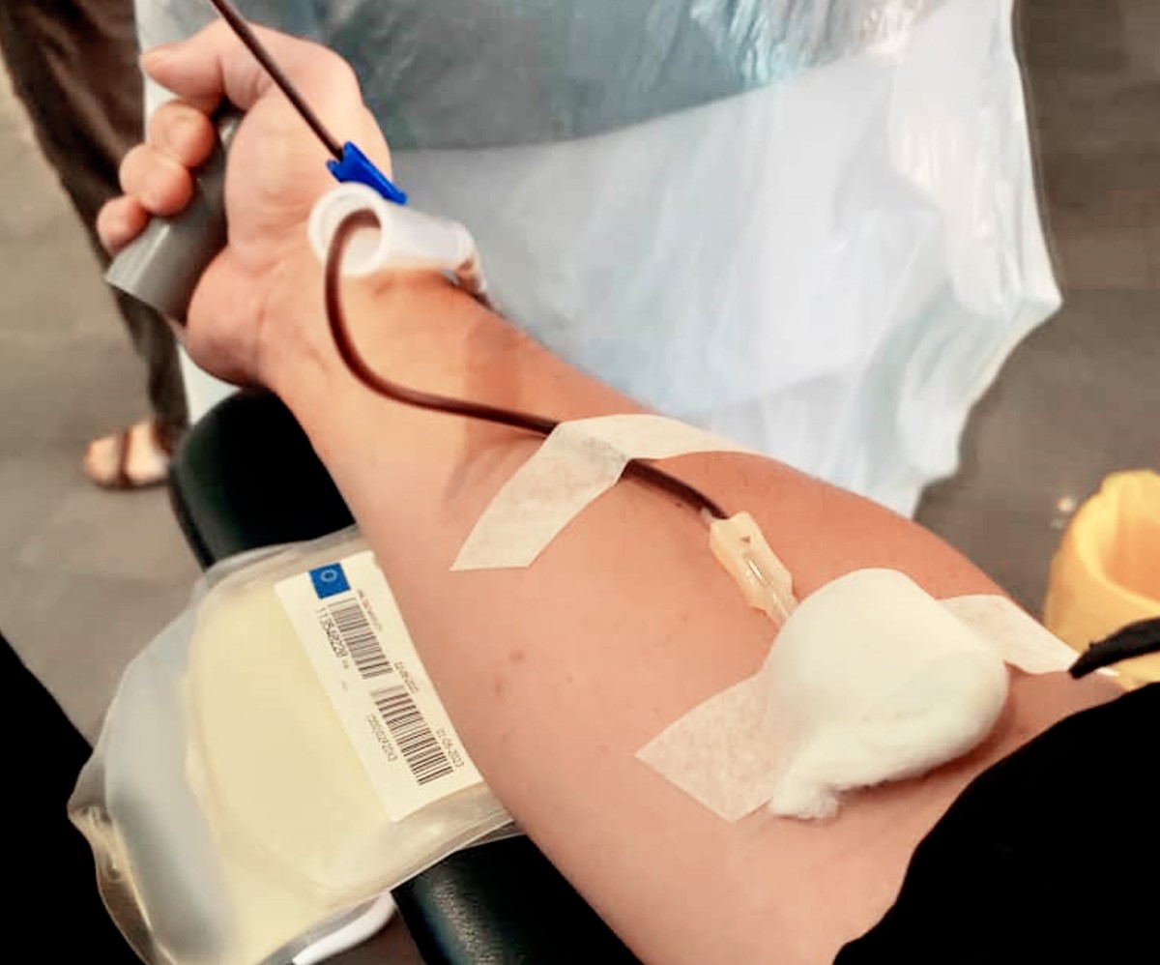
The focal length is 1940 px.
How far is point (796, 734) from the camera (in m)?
0.538
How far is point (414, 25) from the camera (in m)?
0.812
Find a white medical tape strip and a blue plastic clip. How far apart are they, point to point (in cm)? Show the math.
White medical tape strip: at (842, 703), depth: about 52.6 cm
Blue plastic clip: at (364, 173), depth: about 67.1 cm
Gap across the image: about 22.1 cm
Depth gap = 67.1 - 52.6 = 14.5 cm
Distance = sqrt(gap across the image^2 + depth gap^2) = sqrt(22.1^2 + 14.5^2) = 26.4 cm
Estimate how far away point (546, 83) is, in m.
0.846
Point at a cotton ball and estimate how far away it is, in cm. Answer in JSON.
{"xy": [875, 690], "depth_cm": 52.2}
